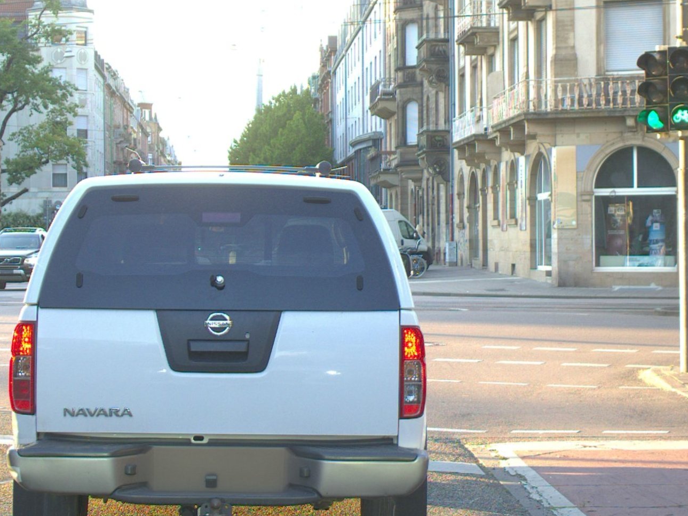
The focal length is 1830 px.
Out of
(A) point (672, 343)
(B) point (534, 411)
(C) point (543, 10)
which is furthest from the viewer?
(C) point (543, 10)

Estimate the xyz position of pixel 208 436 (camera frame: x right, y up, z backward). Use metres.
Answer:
(-0.54, -0.71, -7.33)

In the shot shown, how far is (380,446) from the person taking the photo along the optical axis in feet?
24.2

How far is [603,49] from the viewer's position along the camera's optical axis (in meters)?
49.3

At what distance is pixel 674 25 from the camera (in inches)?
1922

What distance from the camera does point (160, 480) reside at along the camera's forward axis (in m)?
7.29

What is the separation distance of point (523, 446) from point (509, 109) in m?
42.9

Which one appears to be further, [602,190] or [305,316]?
[602,190]

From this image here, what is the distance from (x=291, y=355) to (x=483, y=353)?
45.5ft

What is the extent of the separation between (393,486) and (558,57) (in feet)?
153

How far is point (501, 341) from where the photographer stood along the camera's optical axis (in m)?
22.9

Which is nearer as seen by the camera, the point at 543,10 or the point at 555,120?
the point at 555,120

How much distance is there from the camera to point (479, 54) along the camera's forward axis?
70217 millimetres

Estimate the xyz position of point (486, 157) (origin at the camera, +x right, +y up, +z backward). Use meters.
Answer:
(5.03, 3.51, -64.83)

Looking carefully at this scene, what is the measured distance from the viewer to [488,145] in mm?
62326

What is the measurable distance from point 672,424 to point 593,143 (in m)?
36.1

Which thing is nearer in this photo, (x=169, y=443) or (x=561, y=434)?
(x=169, y=443)

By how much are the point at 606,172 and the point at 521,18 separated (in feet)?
38.1

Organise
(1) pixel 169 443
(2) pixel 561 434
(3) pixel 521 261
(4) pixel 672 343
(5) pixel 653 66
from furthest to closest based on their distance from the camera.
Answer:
(3) pixel 521 261, (5) pixel 653 66, (4) pixel 672 343, (2) pixel 561 434, (1) pixel 169 443

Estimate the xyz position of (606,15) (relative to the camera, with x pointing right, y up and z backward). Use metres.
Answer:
(7.05, 6.47, -49.33)

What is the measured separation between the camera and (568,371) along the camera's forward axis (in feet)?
62.1

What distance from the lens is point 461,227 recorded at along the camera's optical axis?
76.1m

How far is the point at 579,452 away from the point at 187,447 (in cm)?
539
